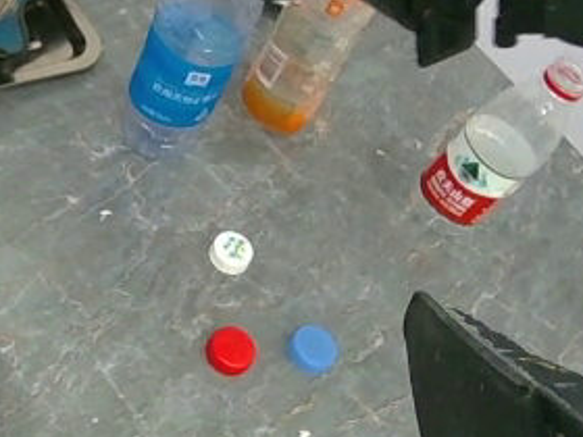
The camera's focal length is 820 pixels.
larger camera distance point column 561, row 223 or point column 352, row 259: Point column 561, row 223.
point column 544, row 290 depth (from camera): 27.7in.
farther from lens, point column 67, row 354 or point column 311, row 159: Point column 311, row 159.
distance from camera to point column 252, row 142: 26.4in.
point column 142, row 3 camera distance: 28.5in.
